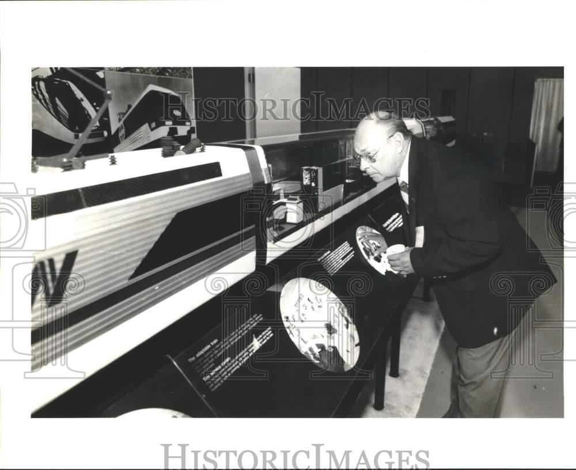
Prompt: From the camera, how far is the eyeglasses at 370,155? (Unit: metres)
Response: Approximately 1.9 m

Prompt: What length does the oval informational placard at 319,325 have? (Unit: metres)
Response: Approximately 0.3 m

